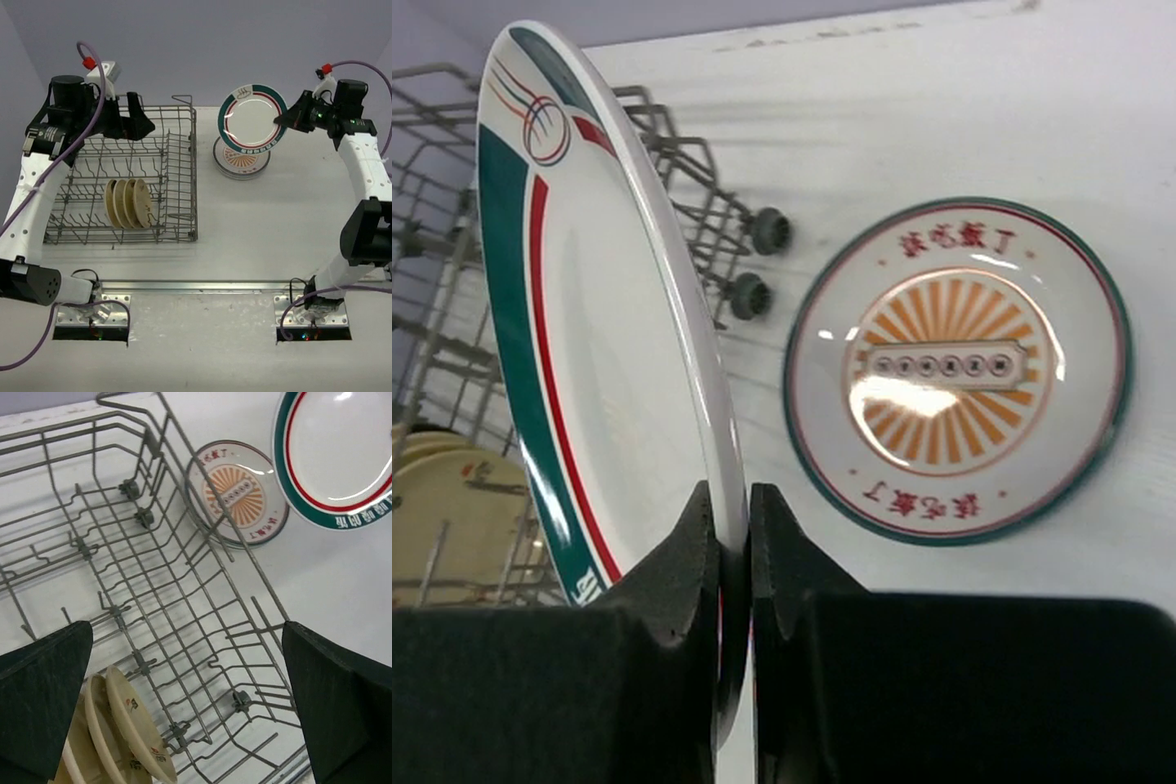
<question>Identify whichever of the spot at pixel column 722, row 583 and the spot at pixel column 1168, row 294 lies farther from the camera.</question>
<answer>The spot at pixel column 1168, row 294.</answer>
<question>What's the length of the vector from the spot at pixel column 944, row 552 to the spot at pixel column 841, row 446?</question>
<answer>0.088 metres.</answer>
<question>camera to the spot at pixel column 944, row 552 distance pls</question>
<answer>0.390 metres.</answer>
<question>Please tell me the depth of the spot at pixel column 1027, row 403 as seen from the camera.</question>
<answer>0.352 metres.</answer>
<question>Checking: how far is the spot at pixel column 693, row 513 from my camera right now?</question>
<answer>0.118 metres.</answer>
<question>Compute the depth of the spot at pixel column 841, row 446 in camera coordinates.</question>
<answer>0.399 metres.</answer>
